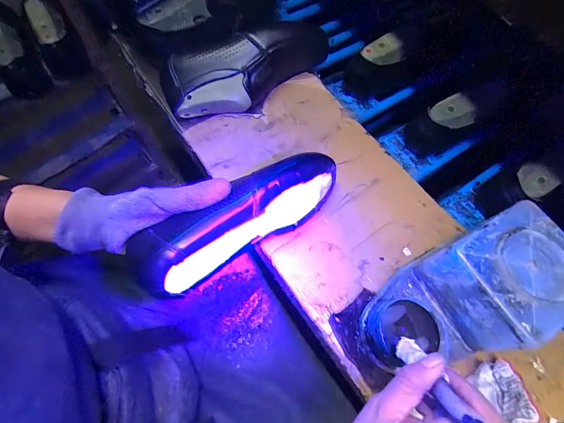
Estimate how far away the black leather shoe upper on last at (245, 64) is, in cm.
44.5
